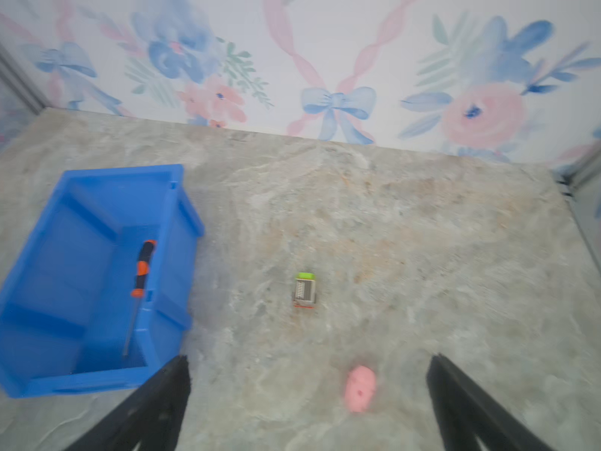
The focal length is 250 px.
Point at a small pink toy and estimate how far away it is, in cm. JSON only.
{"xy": [362, 378], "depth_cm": 29.0}
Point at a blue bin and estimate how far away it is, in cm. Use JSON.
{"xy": [49, 340], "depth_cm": 28.8}
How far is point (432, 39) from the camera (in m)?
0.397
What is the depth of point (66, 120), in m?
0.567
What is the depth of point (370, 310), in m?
0.358
